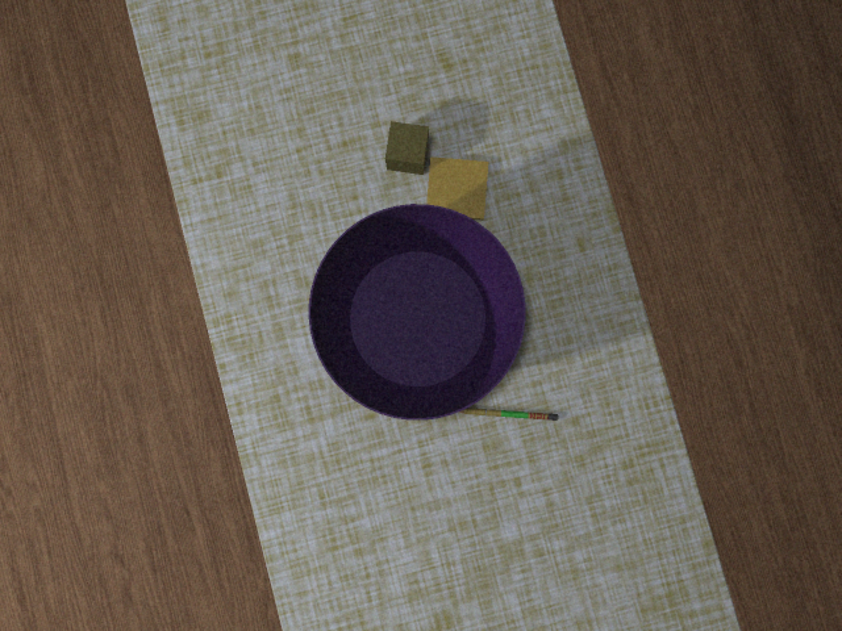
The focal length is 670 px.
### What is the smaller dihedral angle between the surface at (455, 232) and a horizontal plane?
77 degrees

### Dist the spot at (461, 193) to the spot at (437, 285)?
11.2 centimeters

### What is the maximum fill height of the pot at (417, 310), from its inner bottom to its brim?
11.3 centimeters

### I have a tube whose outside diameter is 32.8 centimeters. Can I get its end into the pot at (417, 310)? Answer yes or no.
no

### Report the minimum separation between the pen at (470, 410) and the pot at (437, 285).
3.1 centimeters

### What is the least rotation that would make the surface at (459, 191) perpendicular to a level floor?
90 degrees

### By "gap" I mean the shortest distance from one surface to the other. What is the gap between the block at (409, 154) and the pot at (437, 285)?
7.4 centimeters

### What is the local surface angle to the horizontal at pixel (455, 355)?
0 degrees

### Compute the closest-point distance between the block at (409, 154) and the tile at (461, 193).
0.6 centimeters

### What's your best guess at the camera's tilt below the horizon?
86 degrees

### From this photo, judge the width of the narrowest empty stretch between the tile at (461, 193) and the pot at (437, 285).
3.8 centimeters

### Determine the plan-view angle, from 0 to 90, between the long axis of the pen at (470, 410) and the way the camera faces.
85 degrees

